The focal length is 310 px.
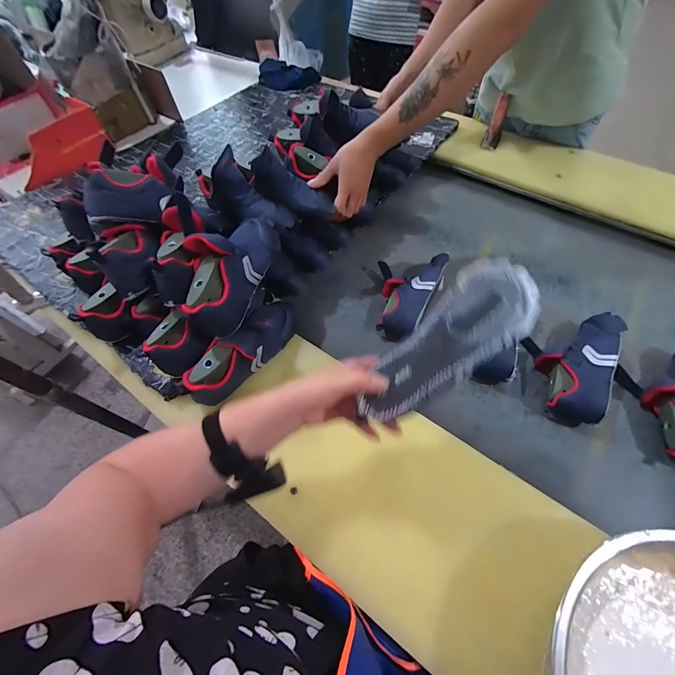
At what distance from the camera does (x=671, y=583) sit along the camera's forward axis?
0.370m

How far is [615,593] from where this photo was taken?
0.370 metres

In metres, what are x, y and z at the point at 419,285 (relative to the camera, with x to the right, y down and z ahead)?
(0.172, -0.110, 0.643)

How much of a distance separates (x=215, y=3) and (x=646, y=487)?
2345 mm

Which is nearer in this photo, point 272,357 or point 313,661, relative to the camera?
point 313,661

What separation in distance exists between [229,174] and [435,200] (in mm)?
606

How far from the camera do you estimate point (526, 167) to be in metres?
0.931

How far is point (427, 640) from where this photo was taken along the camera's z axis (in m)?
0.383

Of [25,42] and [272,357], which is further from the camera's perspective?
[25,42]

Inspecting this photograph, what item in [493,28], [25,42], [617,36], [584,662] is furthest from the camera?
[25,42]

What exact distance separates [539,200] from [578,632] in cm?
97.2

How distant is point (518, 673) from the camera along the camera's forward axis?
340 millimetres

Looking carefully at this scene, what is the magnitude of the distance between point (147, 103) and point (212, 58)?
710 mm

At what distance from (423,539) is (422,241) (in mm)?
672

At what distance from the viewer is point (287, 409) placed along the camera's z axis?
1.138ft

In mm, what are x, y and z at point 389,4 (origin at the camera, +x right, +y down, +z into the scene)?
(245, -1569, 1443)

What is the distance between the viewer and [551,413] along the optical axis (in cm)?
55.8

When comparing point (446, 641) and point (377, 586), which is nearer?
point (446, 641)

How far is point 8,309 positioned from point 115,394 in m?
0.529

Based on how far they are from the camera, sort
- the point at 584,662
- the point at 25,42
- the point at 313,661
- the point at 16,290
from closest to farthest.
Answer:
the point at 313,661
the point at 584,662
the point at 16,290
the point at 25,42

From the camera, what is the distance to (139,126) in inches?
39.87

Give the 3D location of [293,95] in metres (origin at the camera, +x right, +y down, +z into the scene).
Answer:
(-0.167, -0.906, 1.149)

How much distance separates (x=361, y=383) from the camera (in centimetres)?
32.6
